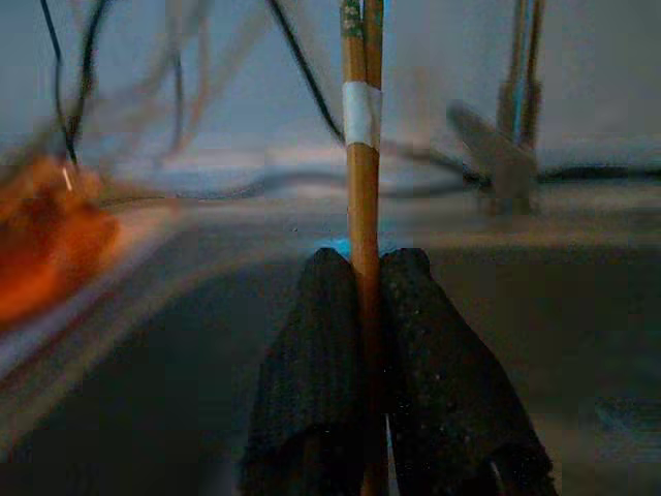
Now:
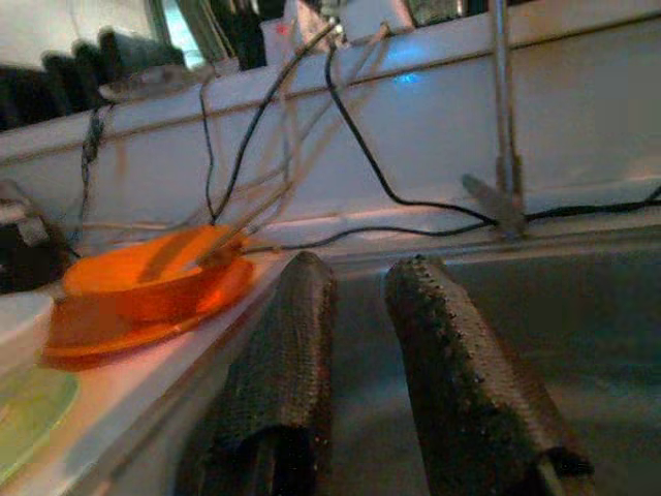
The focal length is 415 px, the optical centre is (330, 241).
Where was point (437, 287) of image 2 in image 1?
on the gripper
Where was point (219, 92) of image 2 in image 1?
out of view
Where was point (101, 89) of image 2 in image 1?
out of view
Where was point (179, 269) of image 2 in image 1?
out of view
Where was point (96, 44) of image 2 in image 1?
out of view
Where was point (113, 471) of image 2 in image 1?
out of view
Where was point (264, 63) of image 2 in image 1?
out of view
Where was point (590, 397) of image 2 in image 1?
[586, 434]
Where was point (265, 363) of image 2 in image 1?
on the gripper
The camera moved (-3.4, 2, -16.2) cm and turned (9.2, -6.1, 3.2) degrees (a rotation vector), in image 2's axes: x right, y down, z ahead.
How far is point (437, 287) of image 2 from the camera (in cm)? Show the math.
Match in image 1: it moves with the camera, so can't triangulate
Estimated depth ≈ 8.1 cm
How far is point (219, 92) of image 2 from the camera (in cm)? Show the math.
Match in image 1: out of view, so can't triangulate
Estimated depth ≈ 52.0 cm
